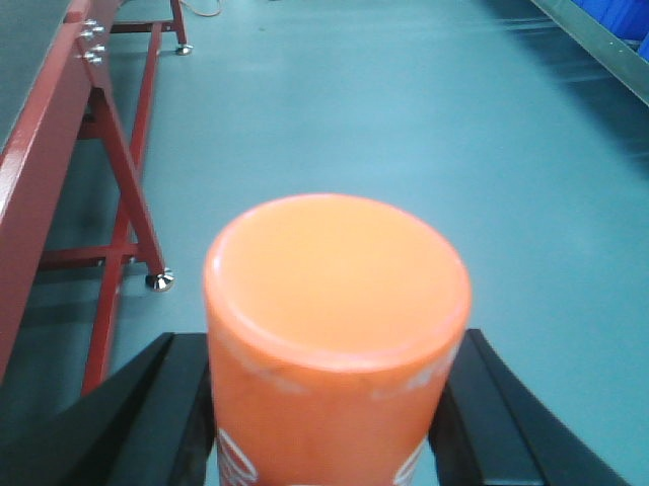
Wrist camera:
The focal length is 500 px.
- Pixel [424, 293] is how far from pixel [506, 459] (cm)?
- About 3 centimetres, straight-line.
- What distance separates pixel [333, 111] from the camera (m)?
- It's about 1.96 metres away.
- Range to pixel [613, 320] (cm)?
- 136 centimetres.
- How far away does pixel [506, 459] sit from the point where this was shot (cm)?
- That's 9 centimetres.
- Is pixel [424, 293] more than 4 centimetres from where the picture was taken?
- Yes
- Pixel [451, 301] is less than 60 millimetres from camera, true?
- No
